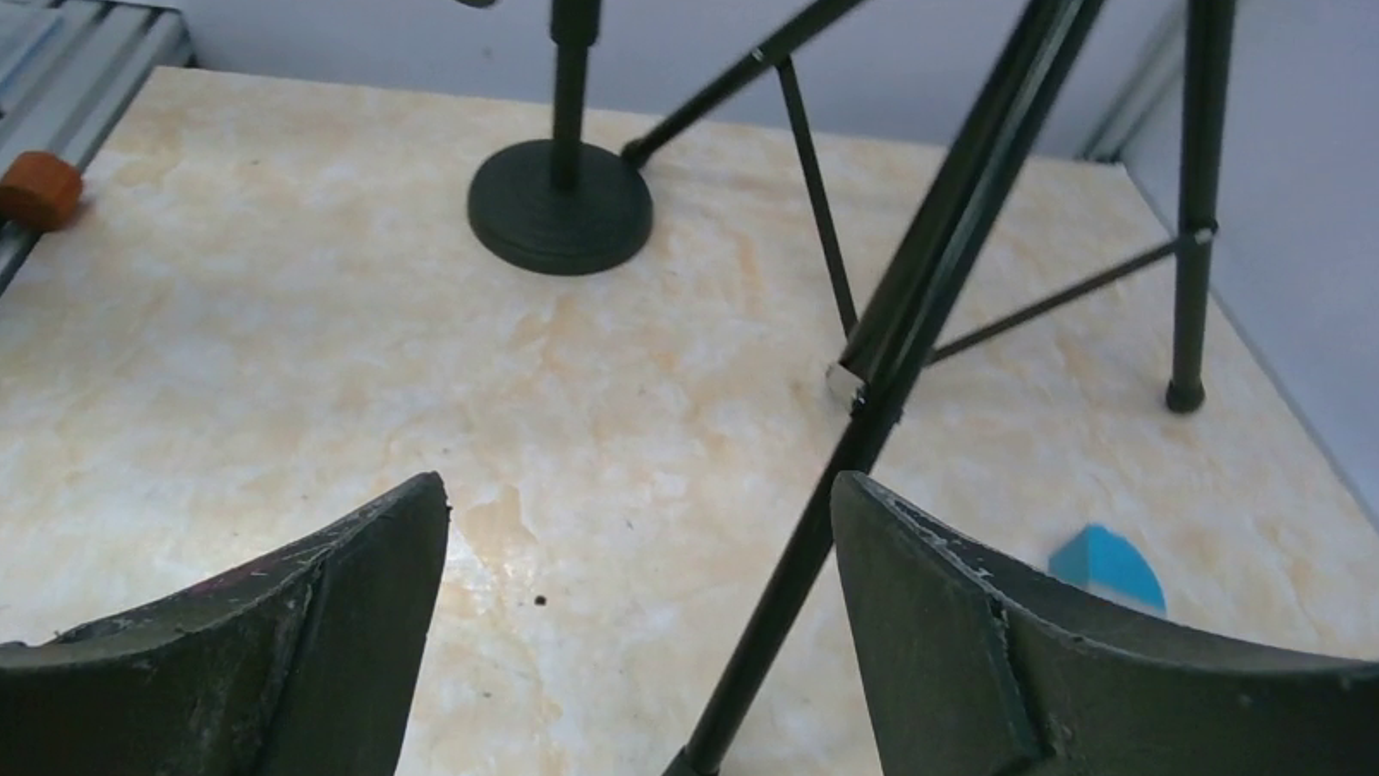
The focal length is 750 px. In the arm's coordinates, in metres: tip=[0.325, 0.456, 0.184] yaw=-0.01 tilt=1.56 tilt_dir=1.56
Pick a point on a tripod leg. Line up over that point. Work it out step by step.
Tripod leg: at (1202, 102)
Where the gripper would land: (569, 726)
Offset right in the image ≈ 0.192 m
Offset up in the image ≈ 0.164 m
Image right, in the arm's axes = (cos(yaw), sin(yaw)) = (cos(-0.01), sin(-0.01)) = (1.000, -0.010)
Image up, in the arm's axes = (-sin(yaw), cos(yaw)) = (0.010, 1.000)
Move = offset right × image right + offset up × image up = 0.192 × (1.000, -0.010) + 0.164 × (0.010, 1.000) = (0.194, 0.162) m
Goal = tip + move = (0.325, 0.456) + (0.194, 0.162) = (0.519, 0.618) m
Length of the move = √(0.194² + 0.162²) = 0.253 m
Lined up already (within 0.02 m)? 0.253 ≥ 0.02, so no
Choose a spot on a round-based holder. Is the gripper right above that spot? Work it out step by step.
Round-based holder: at (560, 230)
Where the gripper would land: (569, 726)
Offset right in the image ≈ -0.027 m
Offset up in the image ≈ 0.252 m
Image right, in the arm's axes = (cos(yaw), sin(yaw)) = (cos(-0.01), sin(-0.01)) = (1.000, -0.010)
Image up, in the arm's axes = (-sin(yaw), cos(yaw)) = (0.010, 1.000)
Move = offset right × image right + offset up × image up = -0.027 × (1.000, -0.010) + 0.252 × (0.010, 1.000) = (-0.024, 0.252) m
Goal = tip + move = (0.325, 0.456) + (-0.024, 0.252) = (0.301, 0.708) m
Length of the move = √((-0.024)² + 0.252²) = 0.253 m
Lined up (within 0.02 m)? 0.253 ≥ 0.02, so no
